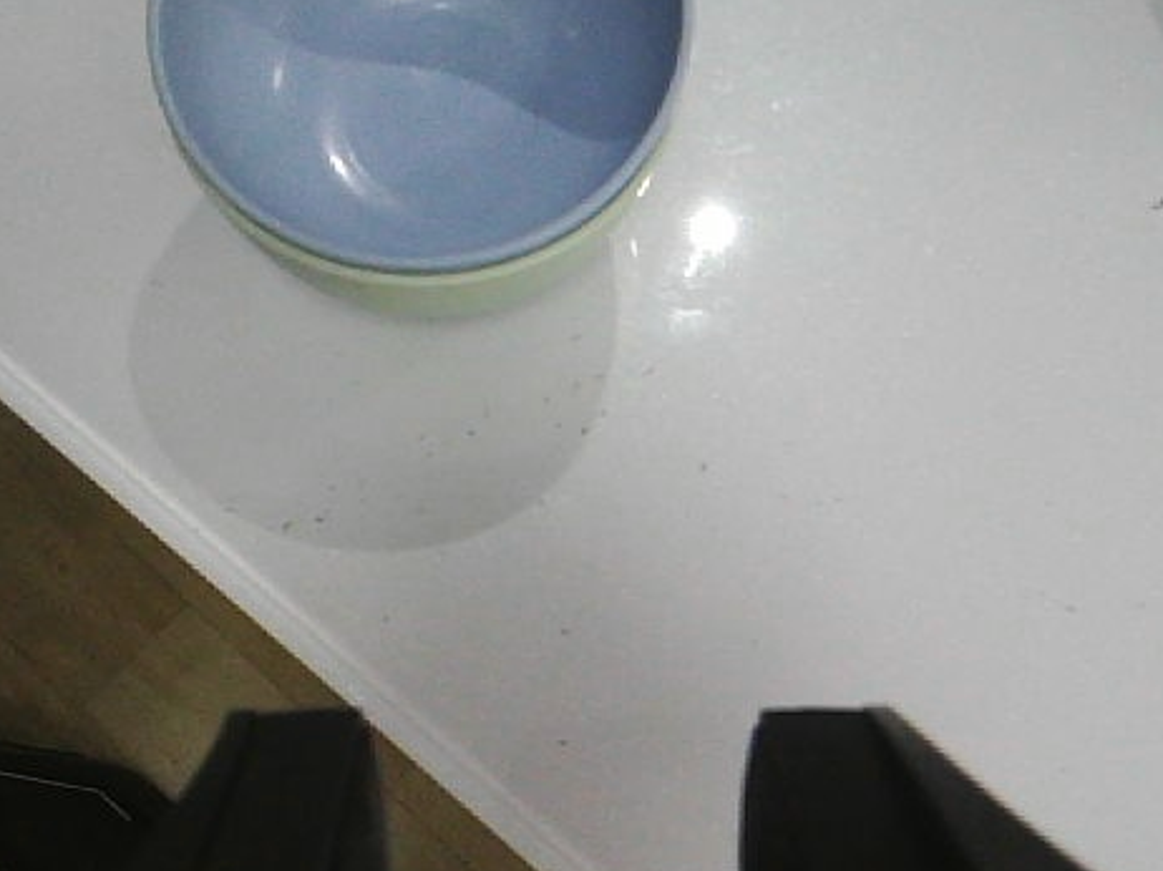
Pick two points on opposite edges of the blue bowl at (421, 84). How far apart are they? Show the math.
True size ≈ 12.8 cm
Opposite edges: (157, 84), (673, 84)
Size in pixels = 673 − 157 = 516 px
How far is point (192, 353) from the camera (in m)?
0.355
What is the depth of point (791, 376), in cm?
35.8
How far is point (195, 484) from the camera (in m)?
0.340
